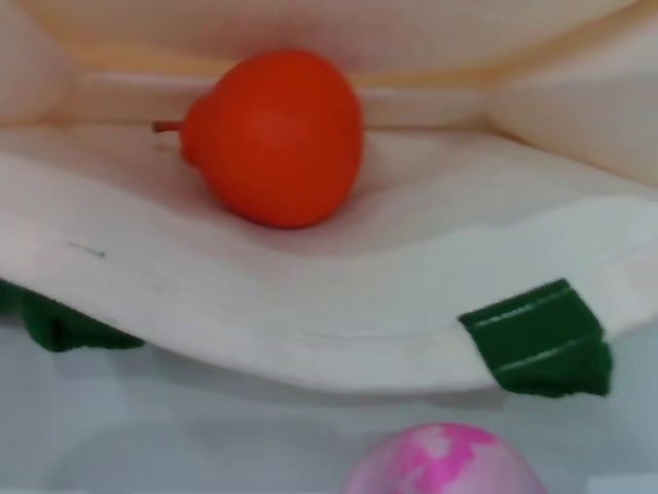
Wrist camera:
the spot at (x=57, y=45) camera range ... 10.7 inches
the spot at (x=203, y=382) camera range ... 9.0 inches
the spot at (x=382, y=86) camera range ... 11.5 inches
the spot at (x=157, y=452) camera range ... 8.1 inches
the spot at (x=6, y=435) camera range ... 8.3 inches
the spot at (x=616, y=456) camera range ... 8.8 inches
